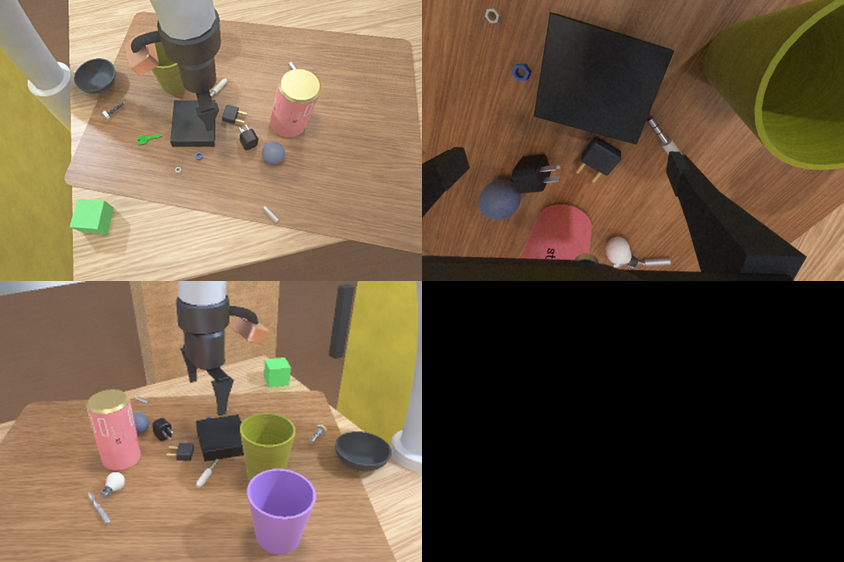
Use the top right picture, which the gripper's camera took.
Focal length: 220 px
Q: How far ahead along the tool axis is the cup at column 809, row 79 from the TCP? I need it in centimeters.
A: 5.3 cm
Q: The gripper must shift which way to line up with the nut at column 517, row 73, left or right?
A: Left
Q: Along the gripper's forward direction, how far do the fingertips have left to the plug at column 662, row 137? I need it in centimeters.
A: 8.5 cm
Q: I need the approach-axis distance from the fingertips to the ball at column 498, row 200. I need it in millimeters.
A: 65 mm
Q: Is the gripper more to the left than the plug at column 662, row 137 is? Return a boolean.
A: True
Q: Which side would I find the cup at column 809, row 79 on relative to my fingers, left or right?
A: Right
